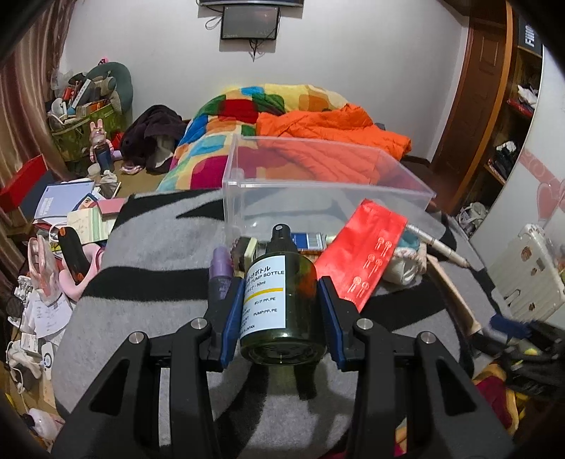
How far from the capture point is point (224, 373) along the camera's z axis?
125 millimetres

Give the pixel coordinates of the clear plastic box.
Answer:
(318, 184)

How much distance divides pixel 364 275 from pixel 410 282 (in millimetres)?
90

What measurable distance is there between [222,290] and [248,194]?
0.089m

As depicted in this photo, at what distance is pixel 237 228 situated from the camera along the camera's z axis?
0.222m

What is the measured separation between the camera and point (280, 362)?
3.73 inches

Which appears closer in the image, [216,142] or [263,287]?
[263,287]

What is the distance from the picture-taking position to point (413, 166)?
6.708 feet

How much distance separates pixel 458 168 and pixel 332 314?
95.02 inches

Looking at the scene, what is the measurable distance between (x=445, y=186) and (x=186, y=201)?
242.8 centimetres

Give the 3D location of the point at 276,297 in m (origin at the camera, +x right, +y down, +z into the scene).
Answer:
(-0.003, 0.030, 0.091)

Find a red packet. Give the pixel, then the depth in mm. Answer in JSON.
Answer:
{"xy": [360, 258], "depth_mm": 176}

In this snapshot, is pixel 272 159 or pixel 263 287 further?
pixel 272 159

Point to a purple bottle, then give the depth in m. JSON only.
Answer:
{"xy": [221, 272], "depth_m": 0.172}

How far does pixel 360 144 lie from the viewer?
56.2cm

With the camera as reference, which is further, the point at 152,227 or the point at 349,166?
the point at 349,166

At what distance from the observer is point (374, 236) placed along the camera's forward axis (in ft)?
0.625

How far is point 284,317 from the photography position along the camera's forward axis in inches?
3.32

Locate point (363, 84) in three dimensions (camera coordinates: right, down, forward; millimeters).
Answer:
(685, -1221, 1467)

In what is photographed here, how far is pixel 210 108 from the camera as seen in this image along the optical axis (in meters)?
0.724
